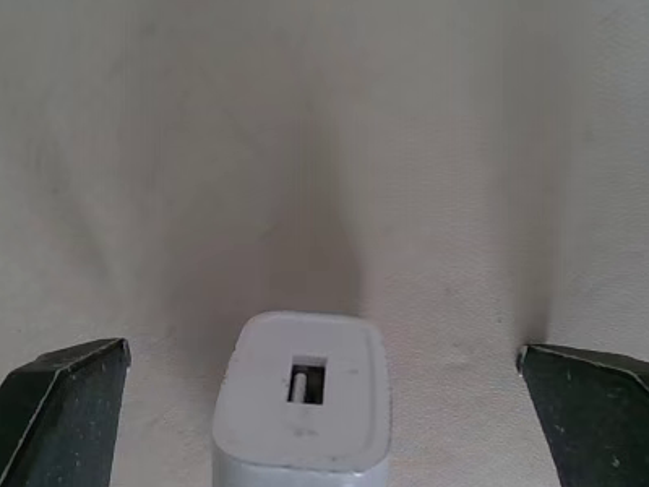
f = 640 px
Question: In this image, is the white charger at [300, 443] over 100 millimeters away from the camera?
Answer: no

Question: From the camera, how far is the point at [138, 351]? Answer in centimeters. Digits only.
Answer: 11.5

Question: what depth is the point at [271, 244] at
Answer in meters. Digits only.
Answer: 0.105

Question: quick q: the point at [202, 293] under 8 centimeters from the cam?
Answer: no

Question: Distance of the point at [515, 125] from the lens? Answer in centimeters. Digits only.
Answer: 9.8

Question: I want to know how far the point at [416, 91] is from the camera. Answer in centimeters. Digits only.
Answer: 9.6

